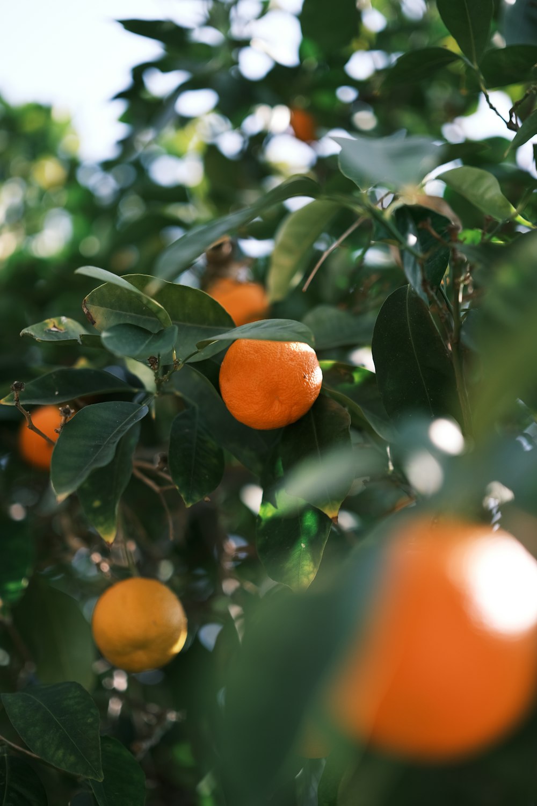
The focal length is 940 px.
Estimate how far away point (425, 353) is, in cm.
58.2
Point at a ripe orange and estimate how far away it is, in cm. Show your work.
Location: (269, 382)
Edge pixels: (220, 384), (322, 378)
Apparent size = sqrt((322 - 220)^2 + (384 - 378)^2) = 102 px
True size: about 6.2 cm
Distance from the camera = focal length * true size / apparent size = 940 * 6.2 / 102 = 57.1 cm
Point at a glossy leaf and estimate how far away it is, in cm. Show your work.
Location: (225, 227)
Edge pixels: (154, 272), (311, 180)
Apparent size = sqrt((311 - 154)^2 + (272 - 180)^2) = 182 px
True size: about 11.5 cm
Distance from the camera = focal length * true size / apparent size = 940 * 11.5 / 182 = 59.4 cm
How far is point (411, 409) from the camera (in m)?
0.57
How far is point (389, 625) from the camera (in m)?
0.39
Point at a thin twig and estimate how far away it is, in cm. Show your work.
Location: (332, 248)
Edge pixels: (302, 289), (363, 215)
Apparent size = sqrt((363 - 302)^2 + (289 - 215)^2) = 96 px
True size: about 6.7 cm
Distance from the camera = focal length * true size / apparent size = 940 * 6.7 / 96 = 65.6 cm
